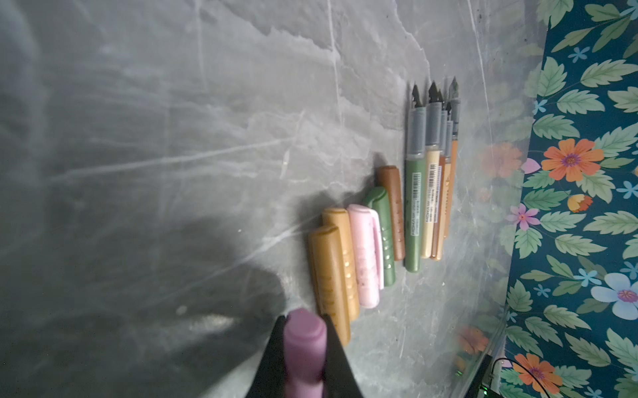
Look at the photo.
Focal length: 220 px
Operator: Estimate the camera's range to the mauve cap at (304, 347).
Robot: 69 millimetres.
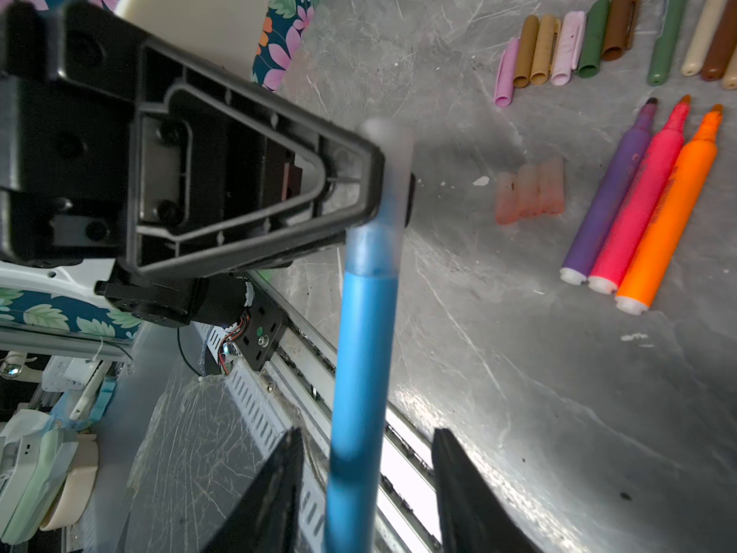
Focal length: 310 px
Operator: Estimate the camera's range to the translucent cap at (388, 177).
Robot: 78 millimetres.
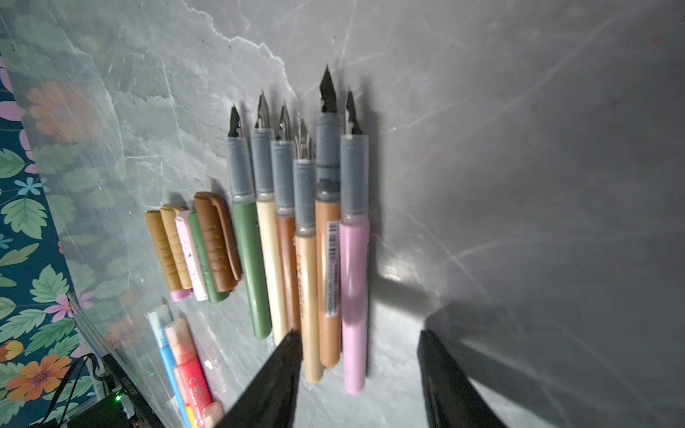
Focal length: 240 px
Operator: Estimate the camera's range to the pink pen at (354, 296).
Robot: 100 millimetres.
